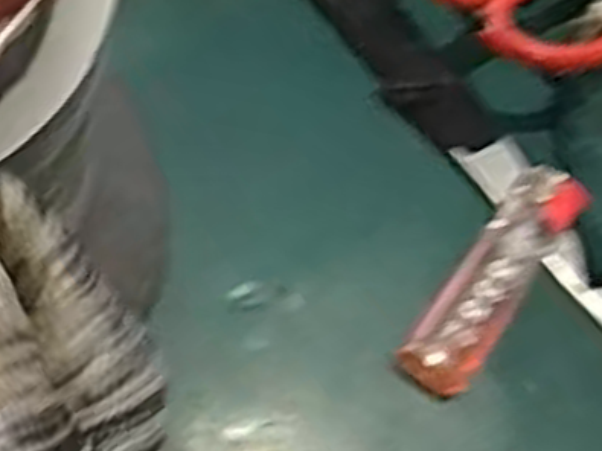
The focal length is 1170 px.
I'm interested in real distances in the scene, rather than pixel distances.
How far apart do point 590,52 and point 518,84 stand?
35 millimetres

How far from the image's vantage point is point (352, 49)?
443 mm

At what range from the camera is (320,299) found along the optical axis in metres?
0.393

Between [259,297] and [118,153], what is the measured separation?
0.068 meters

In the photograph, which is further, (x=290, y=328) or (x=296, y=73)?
(x=296, y=73)

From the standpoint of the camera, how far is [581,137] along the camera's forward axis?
43.9 centimetres

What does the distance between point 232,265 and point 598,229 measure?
125 millimetres

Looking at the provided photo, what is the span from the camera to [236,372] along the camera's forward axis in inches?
14.82

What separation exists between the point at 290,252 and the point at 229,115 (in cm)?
5.6

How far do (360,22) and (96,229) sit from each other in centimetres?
13.5

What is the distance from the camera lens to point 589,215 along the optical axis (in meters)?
0.417

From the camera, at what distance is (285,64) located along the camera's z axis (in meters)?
0.435

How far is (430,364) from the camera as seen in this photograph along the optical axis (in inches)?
15.09

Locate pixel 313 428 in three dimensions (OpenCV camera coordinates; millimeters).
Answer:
(4, 64, 373)

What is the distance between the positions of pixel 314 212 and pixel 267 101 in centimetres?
4.6

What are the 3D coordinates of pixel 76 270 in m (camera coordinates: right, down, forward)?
(-0.043, 0.009, 0.220)

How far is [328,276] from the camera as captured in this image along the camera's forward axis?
0.397 metres

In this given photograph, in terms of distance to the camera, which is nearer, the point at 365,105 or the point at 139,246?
the point at 139,246

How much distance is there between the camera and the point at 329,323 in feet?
1.278

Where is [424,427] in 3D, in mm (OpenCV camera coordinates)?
(38, 64, 378)
